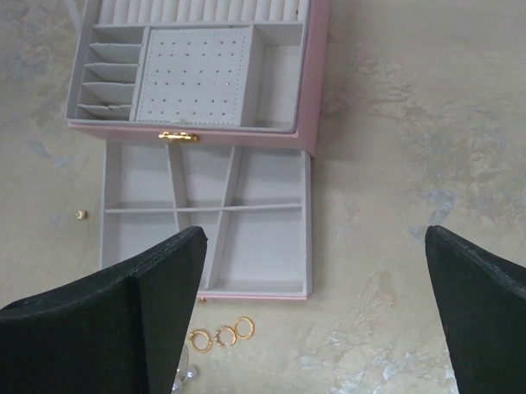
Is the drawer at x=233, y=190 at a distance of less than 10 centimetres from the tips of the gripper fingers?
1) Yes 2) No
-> 2
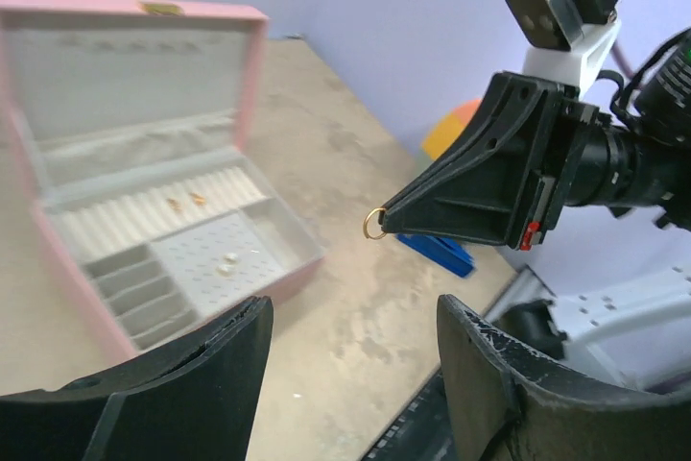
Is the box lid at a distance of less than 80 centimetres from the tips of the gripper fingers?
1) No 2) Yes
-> 2
